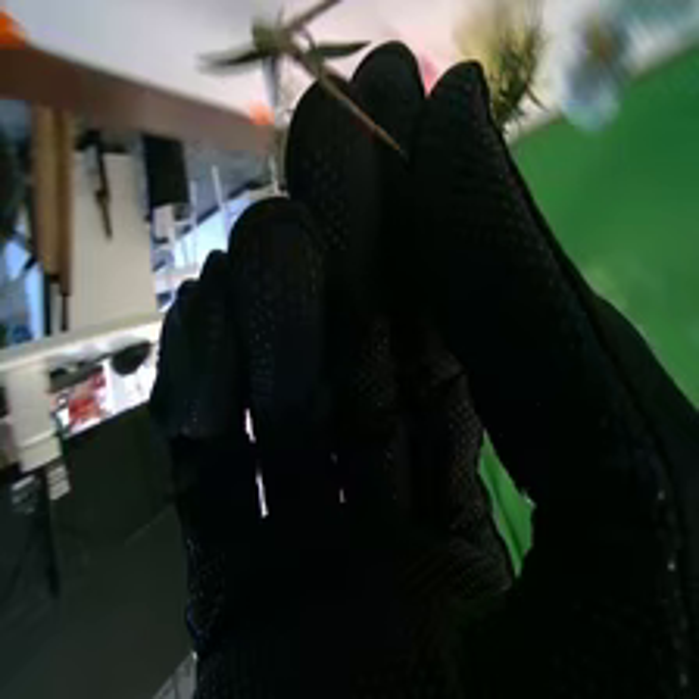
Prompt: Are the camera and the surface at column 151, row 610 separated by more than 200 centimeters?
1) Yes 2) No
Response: 2

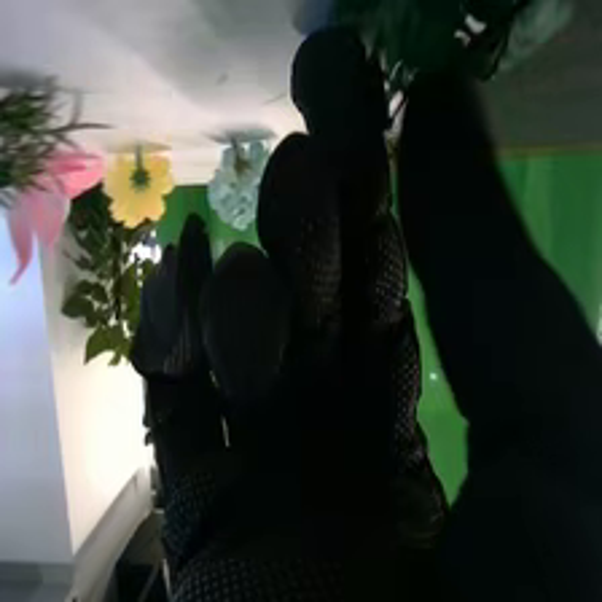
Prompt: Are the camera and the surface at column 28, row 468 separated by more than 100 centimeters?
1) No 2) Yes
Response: 2

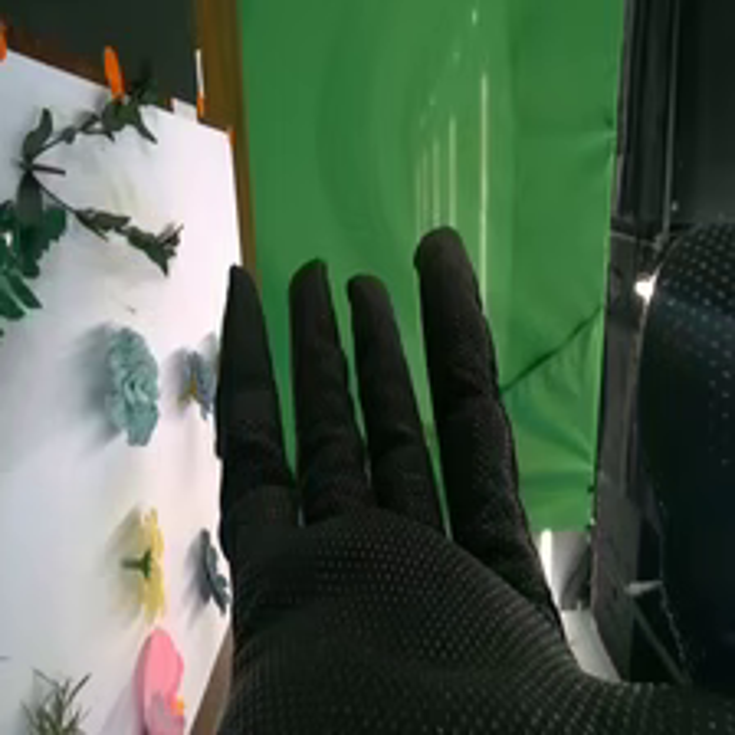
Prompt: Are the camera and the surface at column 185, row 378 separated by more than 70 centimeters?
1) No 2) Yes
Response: 1

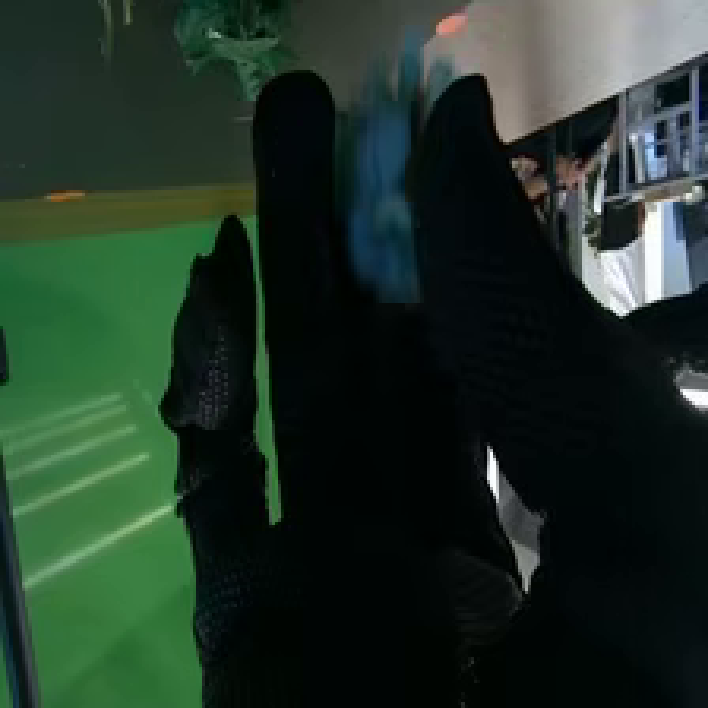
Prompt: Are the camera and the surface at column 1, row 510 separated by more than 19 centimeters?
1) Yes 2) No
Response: 1

